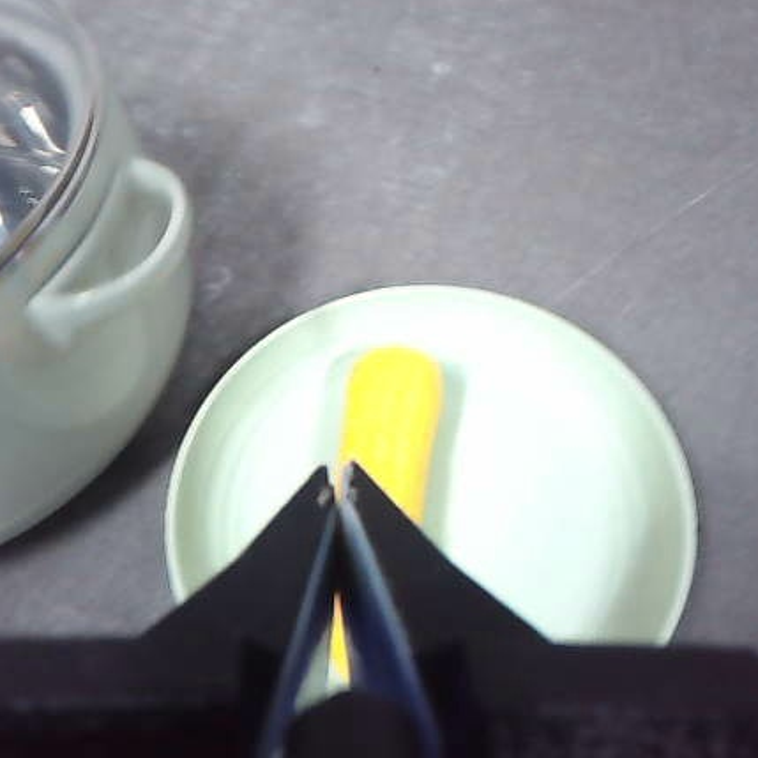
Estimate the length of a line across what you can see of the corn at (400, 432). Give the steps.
True span ≈ 3.7 cm
Edge pixels: (343, 422), (433, 438)
Apparent span = √((433 - 343)² + (438 - 422)²) = 91 px
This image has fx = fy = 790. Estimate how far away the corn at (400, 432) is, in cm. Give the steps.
Distance from the camera = focal length × true span / apparent span = 790 × 3.7 / 91 = 32.1 cm
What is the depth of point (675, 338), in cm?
36.5
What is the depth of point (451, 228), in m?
0.419
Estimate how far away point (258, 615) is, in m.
0.083
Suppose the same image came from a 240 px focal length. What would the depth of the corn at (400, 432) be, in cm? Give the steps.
Distance from the camera = focal length × true span / apparent span = 240 × 3.7 / 91 = 9.8 cm
